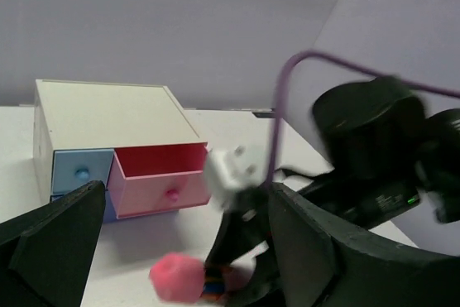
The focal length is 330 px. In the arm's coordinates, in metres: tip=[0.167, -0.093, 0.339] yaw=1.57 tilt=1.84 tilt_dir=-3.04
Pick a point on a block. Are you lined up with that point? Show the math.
Block: at (178, 277)
Where the gripper would land, going straight down: below the picture
Offset right in the picture ≈ 0.039 m
Offset up in the picture ≈ 0.058 m
Picture right, in the arm's axes = (cos(yaw), sin(yaw)) = (cos(1.57), sin(1.57)) = (0.001, 1.000)
Picture up, in the arm's axes = (-sin(yaw), cos(yaw)) = (-1.000, 0.001)
Move = offset right * picture right + offset up * picture up = 0.039 * (0.001, 1.000) + 0.058 * (-1.000, 0.001) = (-0.058, 0.039) m
Target = tip + move = (0.167, -0.093) + (-0.058, 0.039) = (0.109, -0.054) m
Length of the move = sqrt((-0.058)^2 + 0.039^2) = 0.070 m
Lined up (within 0.02 m)? 0.070 >= 0.02, so no
